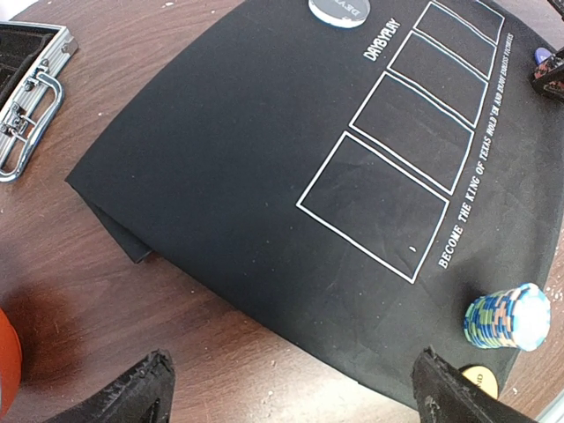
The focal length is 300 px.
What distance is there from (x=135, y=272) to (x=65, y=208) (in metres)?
0.083

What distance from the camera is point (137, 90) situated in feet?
0.684

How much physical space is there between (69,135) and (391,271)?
27.7 centimetres

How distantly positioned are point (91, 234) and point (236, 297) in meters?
0.119

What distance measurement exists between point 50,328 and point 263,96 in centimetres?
24.2

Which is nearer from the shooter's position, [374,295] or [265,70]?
[374,295]

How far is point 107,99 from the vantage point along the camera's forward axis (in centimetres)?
20.5

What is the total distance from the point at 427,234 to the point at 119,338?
22.9cm

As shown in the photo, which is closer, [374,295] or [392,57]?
[374,295]

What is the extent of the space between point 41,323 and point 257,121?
23.0 centimetres

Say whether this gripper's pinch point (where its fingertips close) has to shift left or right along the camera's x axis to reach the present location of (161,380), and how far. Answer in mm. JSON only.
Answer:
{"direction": "left", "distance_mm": 44}

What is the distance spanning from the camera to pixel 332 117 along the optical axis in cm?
20.9

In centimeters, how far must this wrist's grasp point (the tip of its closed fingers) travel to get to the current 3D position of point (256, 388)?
9.9

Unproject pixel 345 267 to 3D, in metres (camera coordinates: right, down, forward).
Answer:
(0.034, 0.030, 0.184)

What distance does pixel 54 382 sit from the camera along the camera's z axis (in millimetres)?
156

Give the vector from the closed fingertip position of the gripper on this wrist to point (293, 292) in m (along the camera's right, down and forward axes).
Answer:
(0.001, -0.009, 0.082)

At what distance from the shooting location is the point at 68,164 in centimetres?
19.2

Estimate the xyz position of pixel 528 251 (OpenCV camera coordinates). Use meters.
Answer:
(0.206, 0.027, 0.199)

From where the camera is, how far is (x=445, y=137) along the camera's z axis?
216 millimetres

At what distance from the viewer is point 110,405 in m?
0.055

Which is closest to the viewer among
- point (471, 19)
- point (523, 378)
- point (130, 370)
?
point (130, 370)

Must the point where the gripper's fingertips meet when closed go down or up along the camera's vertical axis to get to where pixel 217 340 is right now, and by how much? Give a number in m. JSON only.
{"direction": "down", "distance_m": 0.025}

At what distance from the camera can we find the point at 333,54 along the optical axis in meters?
0.223

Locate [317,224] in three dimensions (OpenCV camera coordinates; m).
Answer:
(0.017, 0.003, 0.188)

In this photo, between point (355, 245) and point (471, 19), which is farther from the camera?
point (471, 19)

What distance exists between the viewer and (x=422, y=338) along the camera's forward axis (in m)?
0.179

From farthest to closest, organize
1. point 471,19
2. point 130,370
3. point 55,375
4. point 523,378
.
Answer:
point 471,19
point 523,378
point 55,375
point 130,370
